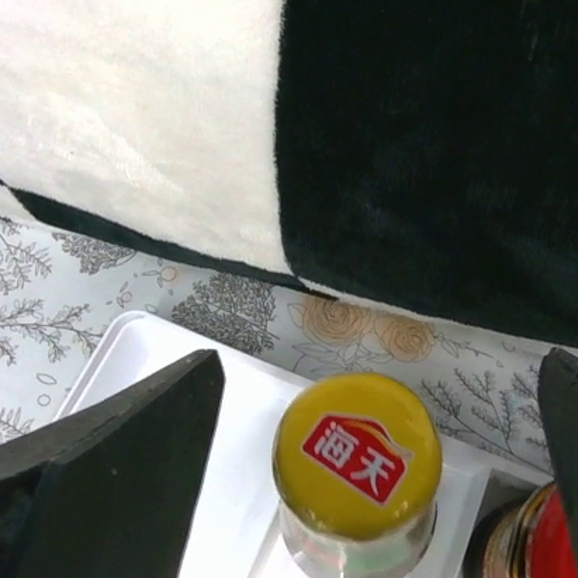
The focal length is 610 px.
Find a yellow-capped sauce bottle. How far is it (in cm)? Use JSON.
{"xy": [359, 463], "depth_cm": 11.3}
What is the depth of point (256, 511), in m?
0.29
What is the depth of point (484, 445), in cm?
30.9
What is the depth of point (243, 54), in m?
0.18
